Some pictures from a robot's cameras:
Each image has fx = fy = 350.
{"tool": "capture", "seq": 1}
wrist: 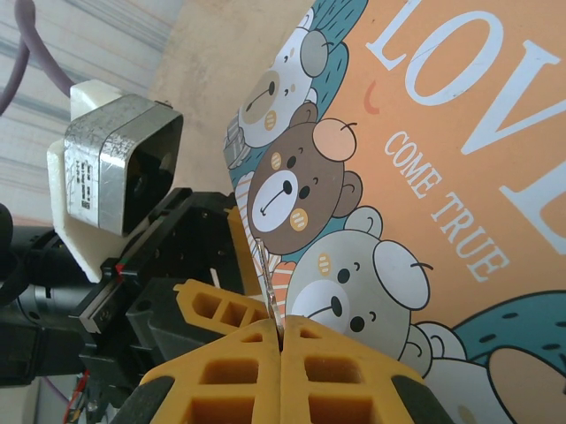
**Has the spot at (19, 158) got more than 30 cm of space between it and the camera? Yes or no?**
Yes

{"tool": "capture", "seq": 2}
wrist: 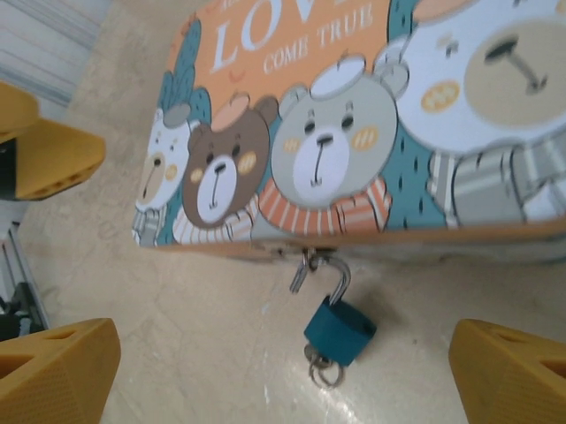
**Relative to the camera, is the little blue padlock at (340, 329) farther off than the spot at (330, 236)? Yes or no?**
Yes

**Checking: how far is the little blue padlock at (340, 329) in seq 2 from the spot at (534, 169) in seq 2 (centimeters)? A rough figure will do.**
Taking depth into account, the little blue padlock at (340, 329) in seq 2 and the spot at (534, 169) in seq 2 are 10 cm apart.

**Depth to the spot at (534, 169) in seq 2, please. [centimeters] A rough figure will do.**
The distance between the lens and the spot at (534, 169) in seq 2 is 7 cm.

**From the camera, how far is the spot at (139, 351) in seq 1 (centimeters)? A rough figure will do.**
The z-distance from the camera to the spot at (139, 351) in seq 1 is 14 cm.

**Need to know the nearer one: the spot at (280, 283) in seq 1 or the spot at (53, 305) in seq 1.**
Comparing the spot at (280, 283) in seq 1 with the spot at (53, 305) in seq 1, the nearer to the camera is the spot at (280, 283) in seq 1.

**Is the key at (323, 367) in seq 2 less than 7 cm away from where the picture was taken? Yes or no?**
No

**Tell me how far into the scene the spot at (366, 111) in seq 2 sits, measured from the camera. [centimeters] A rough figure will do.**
The camera sees the spot at (366, 111) in seq 2 at a depth of 10 cm.

